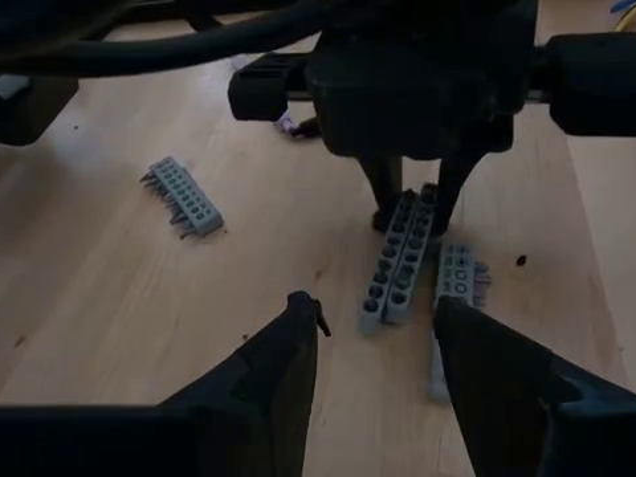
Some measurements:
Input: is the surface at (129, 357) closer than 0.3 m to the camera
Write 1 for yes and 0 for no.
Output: 1
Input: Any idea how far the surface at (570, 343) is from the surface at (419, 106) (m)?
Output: 0.133 m
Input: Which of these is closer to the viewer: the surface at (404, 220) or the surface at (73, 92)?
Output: the surface at (404, 220)
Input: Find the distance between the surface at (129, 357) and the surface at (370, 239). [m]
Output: 0.147 m
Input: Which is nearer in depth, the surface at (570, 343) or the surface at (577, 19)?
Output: the surface at (570, 343)
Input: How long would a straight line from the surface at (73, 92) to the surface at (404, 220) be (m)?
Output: 0.288 m
